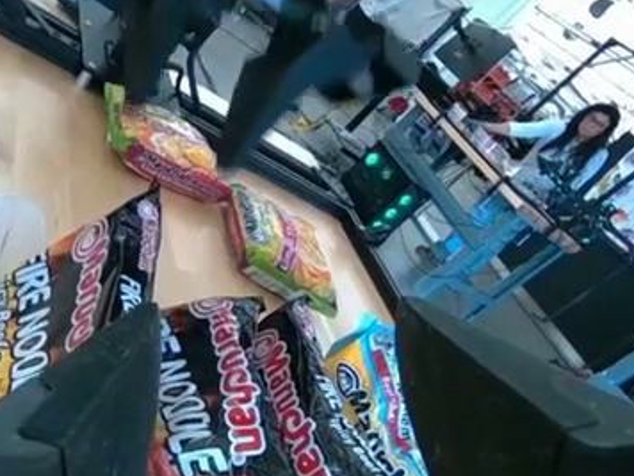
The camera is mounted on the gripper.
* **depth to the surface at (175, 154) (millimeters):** 525
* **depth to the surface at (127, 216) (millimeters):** 234
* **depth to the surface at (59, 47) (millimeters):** 542
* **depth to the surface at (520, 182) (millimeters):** 3516
